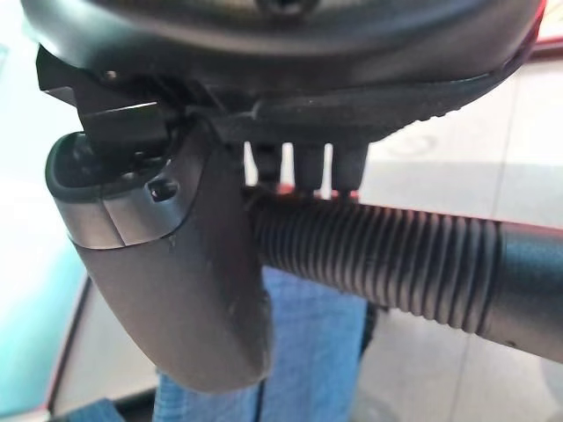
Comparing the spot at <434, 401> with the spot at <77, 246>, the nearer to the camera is the spot at <77, 246>.
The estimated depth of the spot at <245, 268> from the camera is 8.5 cm.
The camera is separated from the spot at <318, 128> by 6.8 cm.
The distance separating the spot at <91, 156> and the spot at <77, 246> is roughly 2.3 cm.
